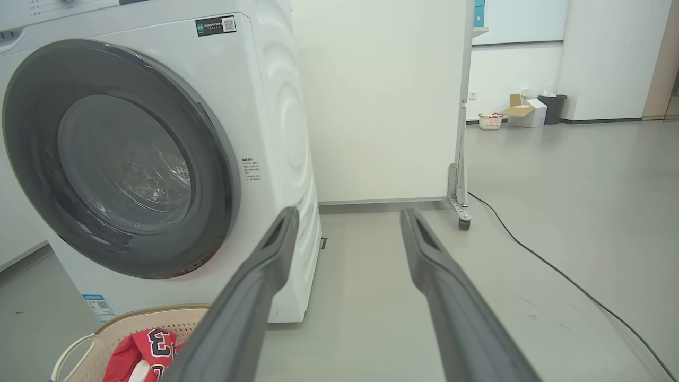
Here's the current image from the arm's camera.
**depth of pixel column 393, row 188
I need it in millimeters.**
1195 millimeters

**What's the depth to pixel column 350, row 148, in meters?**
1.120 meters

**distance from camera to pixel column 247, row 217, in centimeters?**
55.8 centimeters

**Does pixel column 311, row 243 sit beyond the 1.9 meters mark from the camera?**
no

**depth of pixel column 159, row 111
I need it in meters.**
0.441 meters

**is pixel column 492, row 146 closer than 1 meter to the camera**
no

